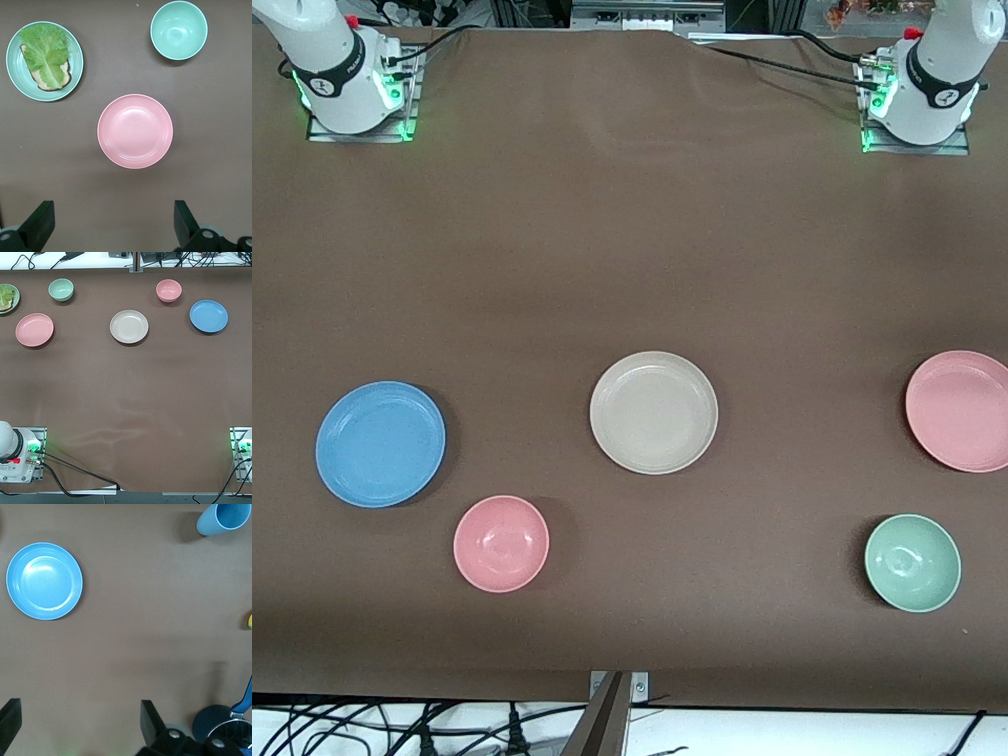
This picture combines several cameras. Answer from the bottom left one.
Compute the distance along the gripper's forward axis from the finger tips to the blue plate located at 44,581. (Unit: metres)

It's 0.404 m.

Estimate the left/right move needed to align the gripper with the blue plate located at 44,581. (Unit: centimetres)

About 12.6 cm to the left.

